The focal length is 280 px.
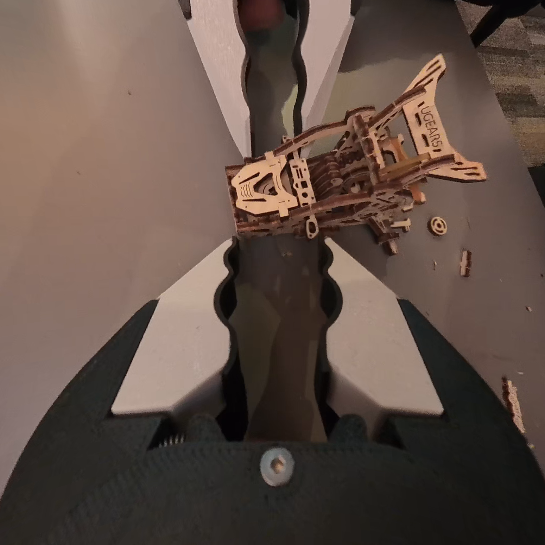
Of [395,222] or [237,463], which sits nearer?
[237,463]

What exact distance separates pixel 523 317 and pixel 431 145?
6.00 inches

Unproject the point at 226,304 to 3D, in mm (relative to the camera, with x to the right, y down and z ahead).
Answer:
(-17, 12, 104)

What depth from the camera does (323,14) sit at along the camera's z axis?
0.120 m

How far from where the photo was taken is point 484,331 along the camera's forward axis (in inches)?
7.09

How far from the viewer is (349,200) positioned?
12.5cm

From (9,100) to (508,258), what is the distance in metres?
0.319

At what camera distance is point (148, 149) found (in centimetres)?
15.8

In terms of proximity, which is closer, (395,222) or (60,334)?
(60,334)

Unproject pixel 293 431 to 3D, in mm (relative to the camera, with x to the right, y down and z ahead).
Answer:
(10, 78, 140)

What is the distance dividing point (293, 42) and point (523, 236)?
22.3cm

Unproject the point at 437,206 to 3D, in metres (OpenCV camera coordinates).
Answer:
(0.117, -0.047, 0.197)

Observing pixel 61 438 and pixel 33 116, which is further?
pixel 33 116

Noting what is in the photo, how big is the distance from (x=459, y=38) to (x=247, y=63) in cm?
25.1

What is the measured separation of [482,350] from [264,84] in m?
0.223

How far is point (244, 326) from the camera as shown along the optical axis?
14.7cm

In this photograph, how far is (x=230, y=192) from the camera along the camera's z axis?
0.142 m

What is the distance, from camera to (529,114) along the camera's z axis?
1.398 m

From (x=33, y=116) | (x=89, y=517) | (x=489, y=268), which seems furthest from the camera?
(x=489, y=268)

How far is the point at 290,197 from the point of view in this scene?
136 mm

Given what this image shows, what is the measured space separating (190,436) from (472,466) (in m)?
0.054

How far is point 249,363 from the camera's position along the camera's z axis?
0.143 meters

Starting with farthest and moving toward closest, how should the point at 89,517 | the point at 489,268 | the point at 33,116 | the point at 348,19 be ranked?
the point at 489,268
the point at 33,116
the point at 348,19
the point at 89,517
